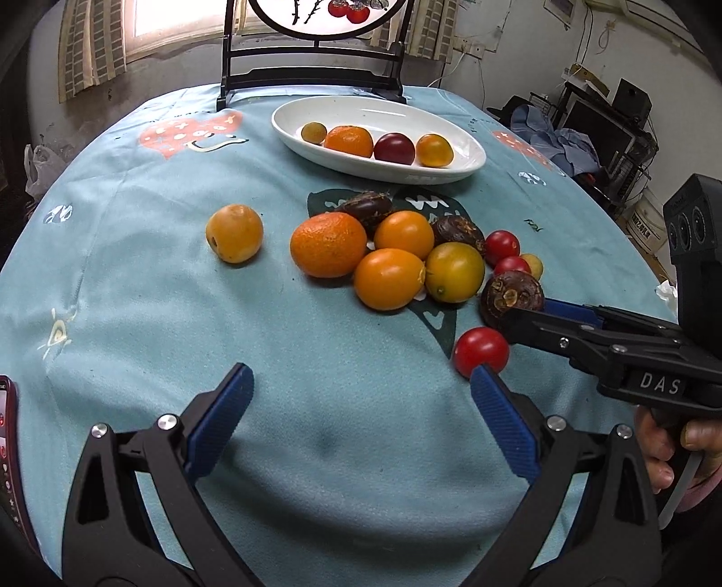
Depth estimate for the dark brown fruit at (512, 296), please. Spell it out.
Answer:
fifteen centimetres
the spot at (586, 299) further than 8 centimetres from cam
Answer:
yes
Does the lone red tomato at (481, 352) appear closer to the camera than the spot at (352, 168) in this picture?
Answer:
yes
